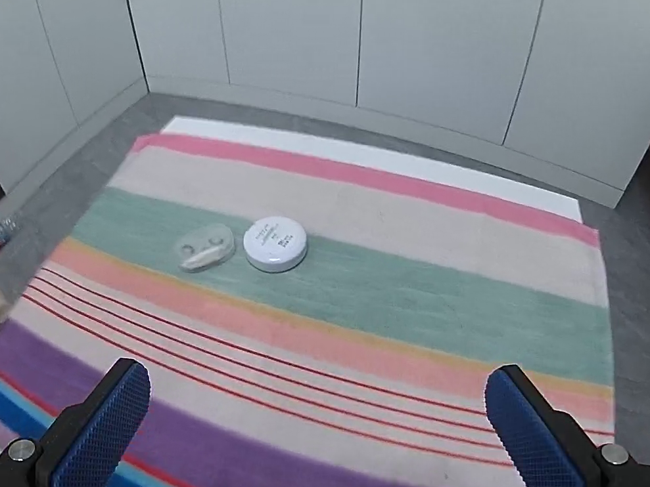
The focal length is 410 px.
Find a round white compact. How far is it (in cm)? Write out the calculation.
Location: (274, 245)
Endpoints: (243, 244), (307, 244)
Apparent size = 307 − 243 = 64 px
Physical size ≈ 5.5 cm
Distance from the camera = focal length × physical size ÷ apparent size = 410 × 5.5 ÷ 64 = 35.2 cm
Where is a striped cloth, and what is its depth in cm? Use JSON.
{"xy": [314, 461], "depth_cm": 24.9}
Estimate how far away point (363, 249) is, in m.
0.367
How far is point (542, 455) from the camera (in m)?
0.071
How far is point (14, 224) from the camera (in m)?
1.012
